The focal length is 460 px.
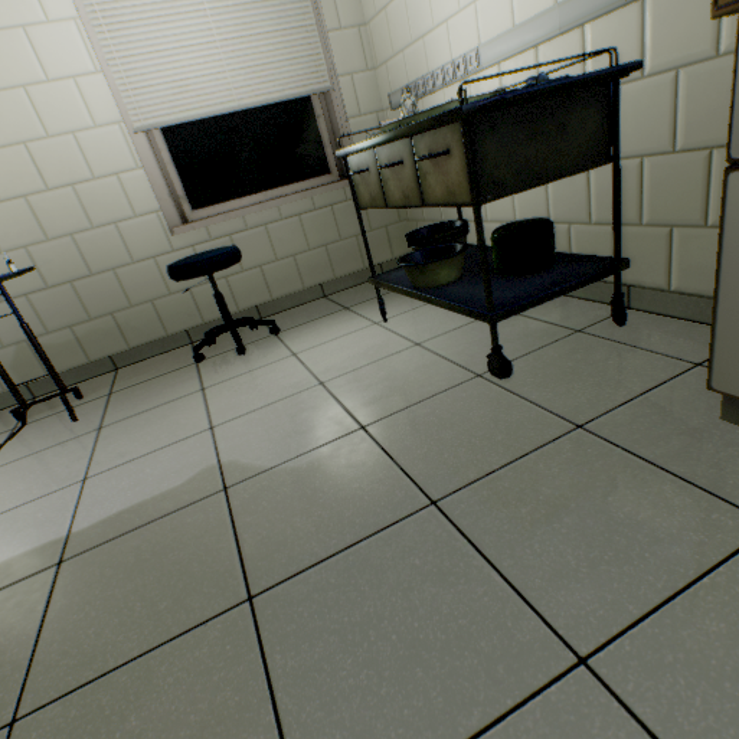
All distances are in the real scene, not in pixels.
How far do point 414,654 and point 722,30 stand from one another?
1.87 m

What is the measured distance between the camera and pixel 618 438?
124cm

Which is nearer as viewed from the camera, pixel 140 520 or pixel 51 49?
pixel 140 520

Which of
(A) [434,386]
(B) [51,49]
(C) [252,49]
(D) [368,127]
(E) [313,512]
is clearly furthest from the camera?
(D) [368,127]

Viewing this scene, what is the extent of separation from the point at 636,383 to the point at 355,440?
0.93m

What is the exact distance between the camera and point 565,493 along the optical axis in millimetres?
1110

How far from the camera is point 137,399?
2.48m

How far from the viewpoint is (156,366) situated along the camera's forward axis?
2.95 meters

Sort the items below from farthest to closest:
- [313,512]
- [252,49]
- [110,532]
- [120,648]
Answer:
[252,49]
[110,532]
[313,512]
[120,648]

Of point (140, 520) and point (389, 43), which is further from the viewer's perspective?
point (389, 43)

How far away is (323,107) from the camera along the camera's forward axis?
3240mm

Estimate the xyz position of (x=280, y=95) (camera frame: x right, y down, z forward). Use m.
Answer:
(-0.57, -1.73, 3.00)

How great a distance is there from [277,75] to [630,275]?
244 centimetres

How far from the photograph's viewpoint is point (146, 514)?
1479mm

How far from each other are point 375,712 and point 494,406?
99 cm

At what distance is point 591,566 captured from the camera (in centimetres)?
91

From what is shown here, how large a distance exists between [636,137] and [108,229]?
283 centimetres

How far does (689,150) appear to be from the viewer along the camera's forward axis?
1556 mm

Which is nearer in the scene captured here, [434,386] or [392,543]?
[392,543]

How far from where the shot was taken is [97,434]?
2.19 metres

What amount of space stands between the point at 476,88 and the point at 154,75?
1823 mm

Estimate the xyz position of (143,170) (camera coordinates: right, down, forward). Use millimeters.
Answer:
(-1371, -1199, 2869)

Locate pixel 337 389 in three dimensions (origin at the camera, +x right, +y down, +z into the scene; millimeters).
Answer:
(-135, 90, 1974)
